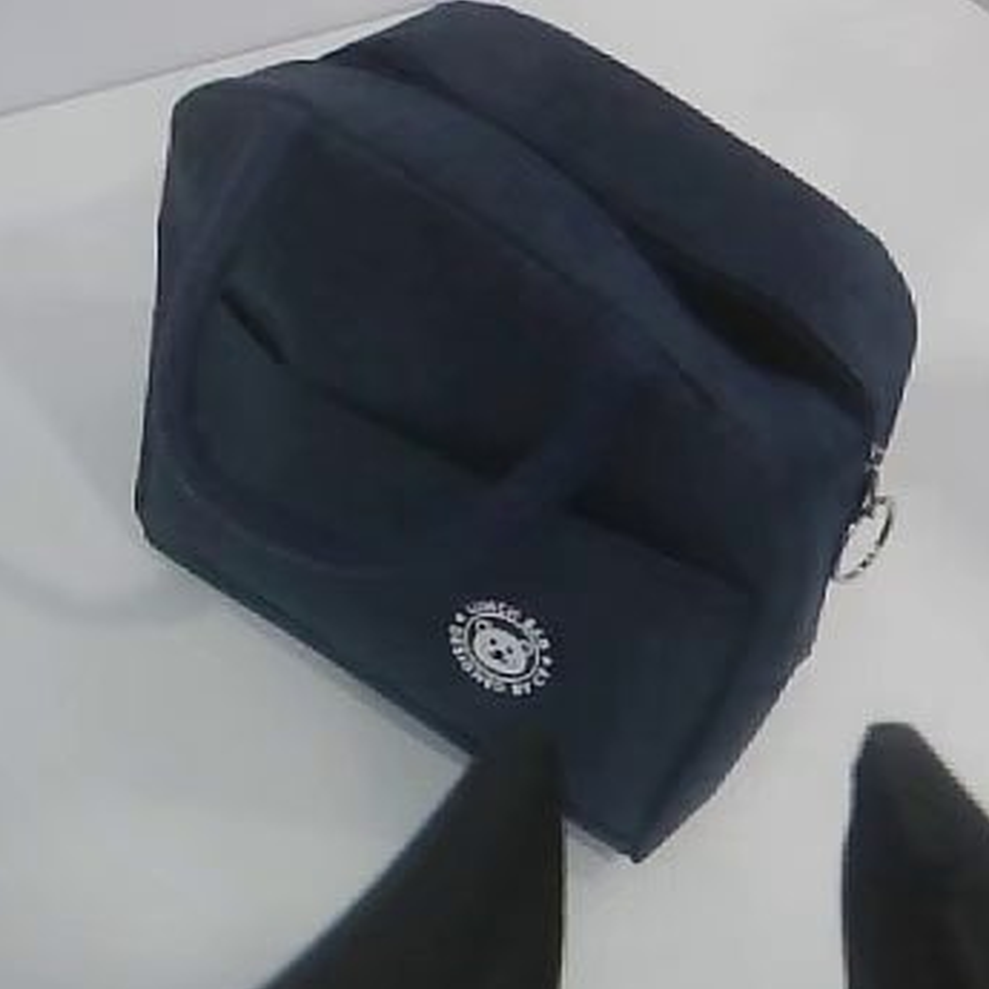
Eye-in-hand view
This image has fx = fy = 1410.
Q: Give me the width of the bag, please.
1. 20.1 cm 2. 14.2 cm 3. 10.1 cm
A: 1. 20.1 cm
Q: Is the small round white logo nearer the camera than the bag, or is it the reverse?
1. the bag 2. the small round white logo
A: 1. the bag
